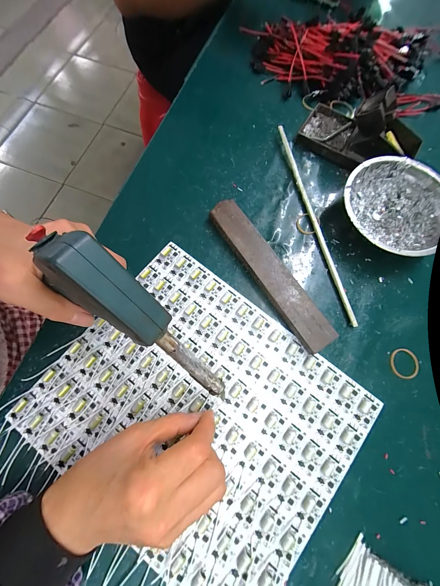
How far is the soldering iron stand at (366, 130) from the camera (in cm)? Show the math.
Endpoints: (300, 143), (403, 123)
Physical span ≈ 12.8 cm
Span in pixels = √((403 − 300)² + (143 − 123)²) = 105 px
Focal length ≈ 240 px
Depth = focal length × physical span ÷ span in pixels = 240 × 12.8 ÷ 105 = 29.3 cm
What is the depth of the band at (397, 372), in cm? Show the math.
Endpoints: (404, 348), (404, 380)
Physical span ≈ 3.4 cm
Span in pixels = 380 − 348 = 32 px
Depth = focal length × physical span ÷ span in pixels = 240 × 3.4 ÷ 32 = 25.5 cm
